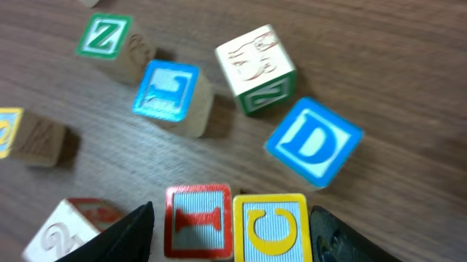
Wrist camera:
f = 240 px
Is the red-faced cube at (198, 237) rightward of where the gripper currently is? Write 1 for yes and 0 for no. 0
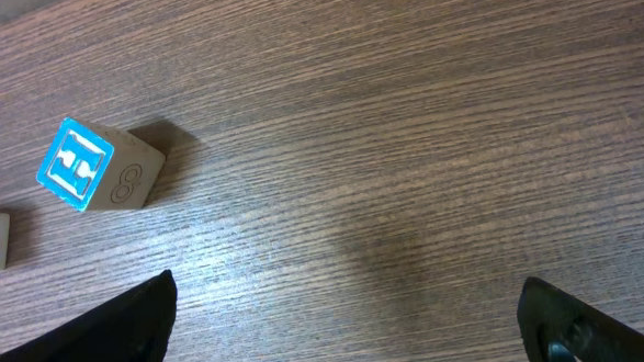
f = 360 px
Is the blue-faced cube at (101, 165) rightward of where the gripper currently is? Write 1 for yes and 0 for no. 0
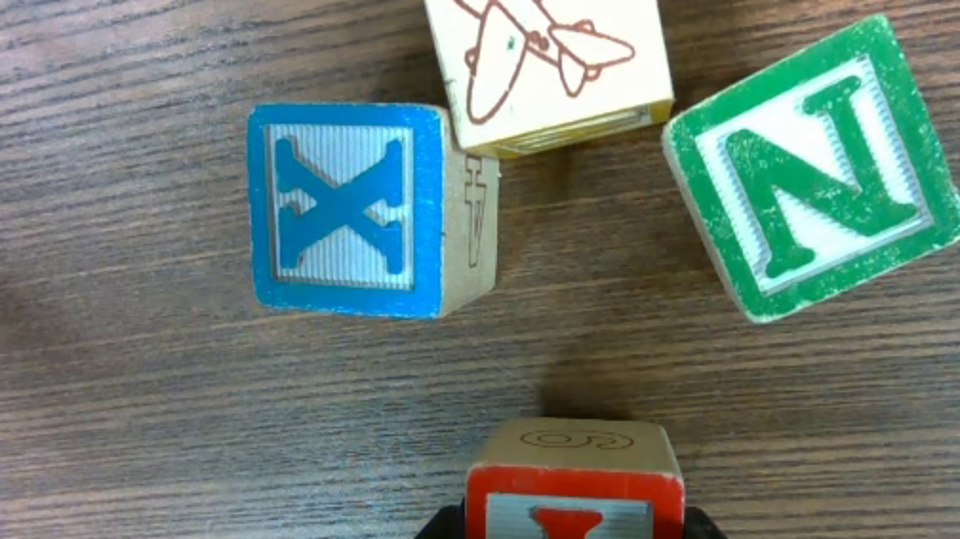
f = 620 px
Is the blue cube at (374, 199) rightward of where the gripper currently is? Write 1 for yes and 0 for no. 0
